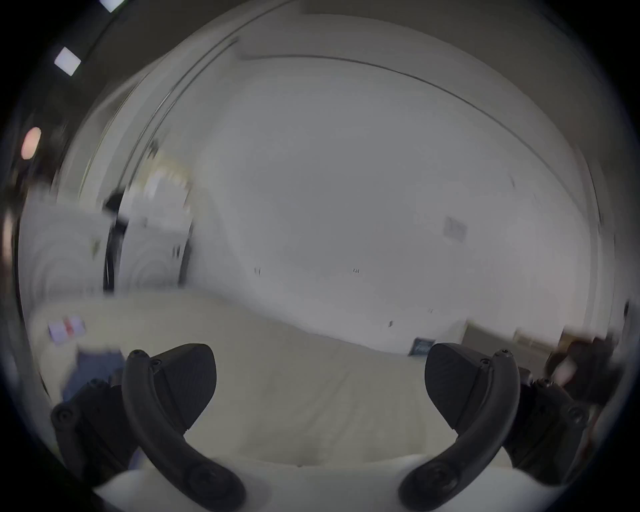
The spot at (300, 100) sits 135 centimeters from the camera.
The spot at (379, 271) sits 121 centimeters from the camera.
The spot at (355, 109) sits 131 centimeters from the camera.
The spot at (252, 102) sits 138 centimeters from the camera.
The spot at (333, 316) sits 121 centimeters from the camera.
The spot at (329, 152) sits 129 centimeters from the camera.
